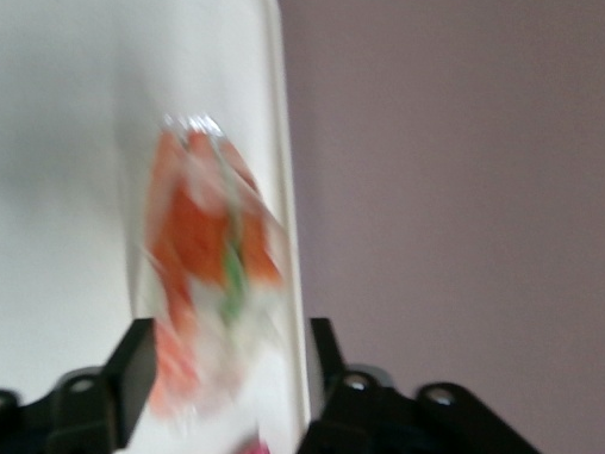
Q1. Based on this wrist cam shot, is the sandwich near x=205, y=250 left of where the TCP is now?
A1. yes

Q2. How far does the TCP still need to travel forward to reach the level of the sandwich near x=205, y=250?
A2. about 37 mm

